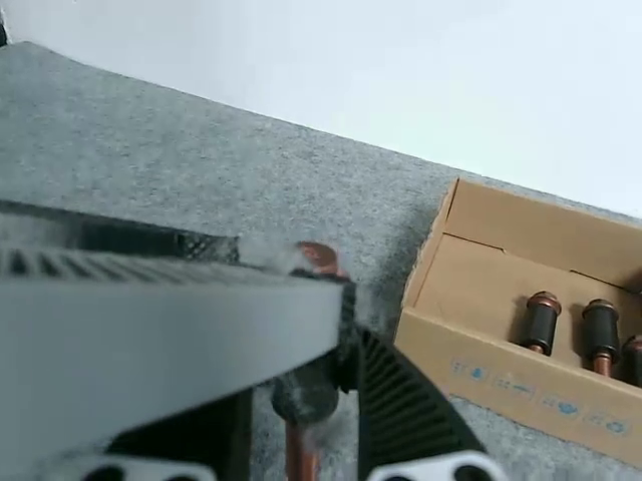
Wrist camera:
distance camera to pixel (511, 207):
0.331 m.
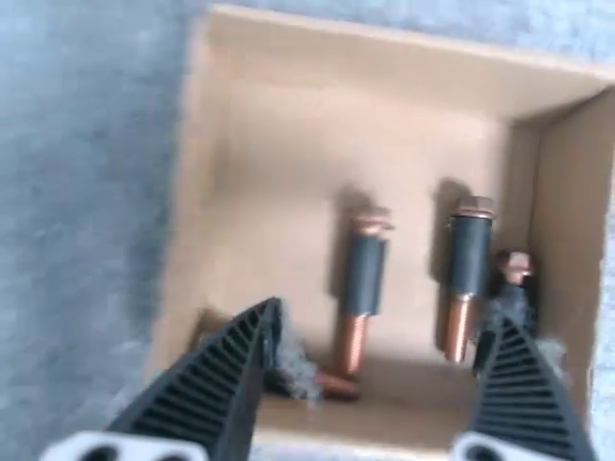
distance camera to pixel (468, 62):
0.164 m.
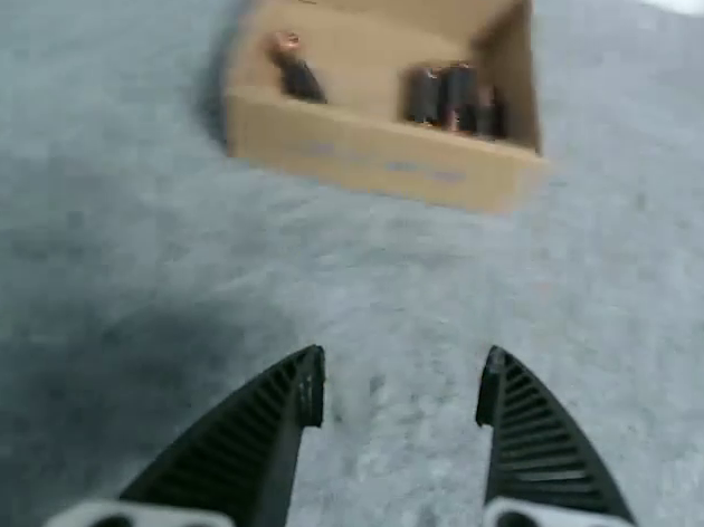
distance camera to pixel (354, 183):
0.266 m.
